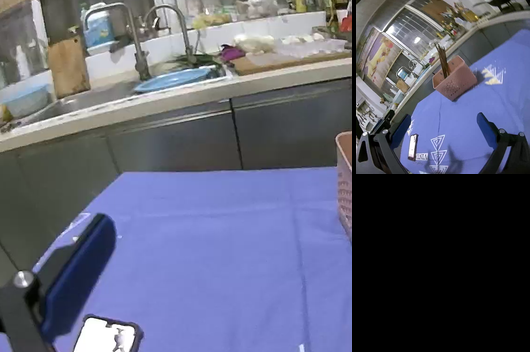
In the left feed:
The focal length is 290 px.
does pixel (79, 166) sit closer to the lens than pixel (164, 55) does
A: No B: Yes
B
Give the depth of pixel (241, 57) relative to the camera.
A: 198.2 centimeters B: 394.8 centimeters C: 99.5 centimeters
C
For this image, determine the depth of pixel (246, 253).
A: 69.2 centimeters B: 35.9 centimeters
B
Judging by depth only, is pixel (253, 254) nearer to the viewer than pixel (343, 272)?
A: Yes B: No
B
